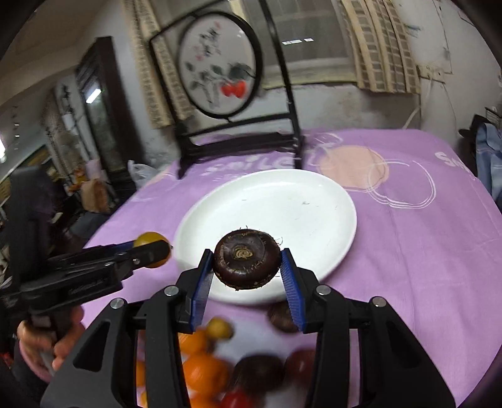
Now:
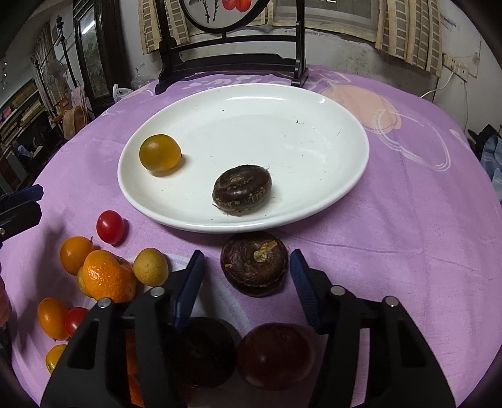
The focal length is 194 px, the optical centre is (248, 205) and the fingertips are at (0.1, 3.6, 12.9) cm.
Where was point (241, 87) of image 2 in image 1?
[256, 176]
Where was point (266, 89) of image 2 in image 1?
[275, 175]
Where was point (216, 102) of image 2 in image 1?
[238, 192]
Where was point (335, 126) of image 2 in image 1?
[332, 201]
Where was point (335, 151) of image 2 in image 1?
[335, 224]
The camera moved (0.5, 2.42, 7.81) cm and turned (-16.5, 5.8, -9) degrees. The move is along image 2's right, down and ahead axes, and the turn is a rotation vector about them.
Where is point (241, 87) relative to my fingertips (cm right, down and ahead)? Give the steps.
Same point in image 1: (256, 176)
Lens distortion: too large to triangulate
Depth by eye ~ 25.5 cm
Right of the camera ~ -1.0 cm
Down from the camera ~ -17.9 cm
Offset = (right, down, depth) - fingertips = (-1.0, -17.9, 25.5) - (0.1, 3.6, 12.9) = (-1.1, -21.5, 12.6) cm
If I closed now, would that point be between the fingertips? no
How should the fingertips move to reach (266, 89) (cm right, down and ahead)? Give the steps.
Same point in image 1: (275, 175)
Lens distortion: too large to triangulate
Depth by eye ~ 24.8 cm
Right of the camera ~ 2.6 cm
Down from the camera ~ -17.0 cm
Offset = (right, down, depth) - fingertips = (2.6, -17.0, 24.8) - (0.1, 3.6, 12.9) = (2.5, -20.6, 11.9) cm
If I closed now, would that point be between the fingertips? no
